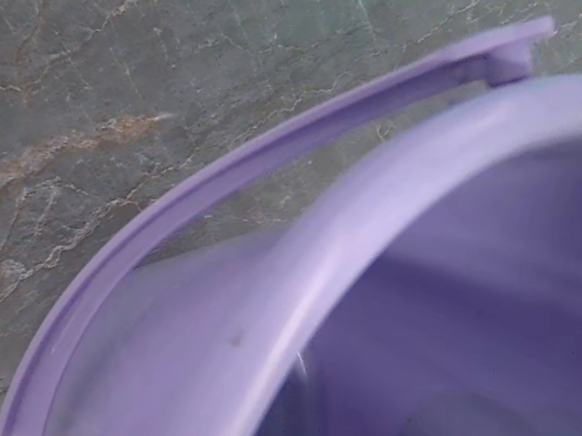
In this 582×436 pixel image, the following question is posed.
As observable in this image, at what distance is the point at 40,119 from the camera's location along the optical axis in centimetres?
22.7

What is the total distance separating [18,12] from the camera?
225mm

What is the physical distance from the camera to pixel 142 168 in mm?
256

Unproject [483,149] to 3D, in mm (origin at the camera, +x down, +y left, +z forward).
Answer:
(-8, -25, 92)

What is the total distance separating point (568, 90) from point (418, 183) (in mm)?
34

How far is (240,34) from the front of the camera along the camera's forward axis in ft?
0.968

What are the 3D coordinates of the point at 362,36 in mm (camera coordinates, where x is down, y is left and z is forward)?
(-91, -33, 344)

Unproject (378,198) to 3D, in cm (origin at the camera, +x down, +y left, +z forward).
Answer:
(-0.2, -1.0, 8.2)

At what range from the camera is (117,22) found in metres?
0.254

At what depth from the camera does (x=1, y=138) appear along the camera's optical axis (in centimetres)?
21.6

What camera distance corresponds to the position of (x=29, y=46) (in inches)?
8.95

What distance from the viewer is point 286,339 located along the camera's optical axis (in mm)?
71

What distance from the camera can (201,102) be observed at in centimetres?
27.8
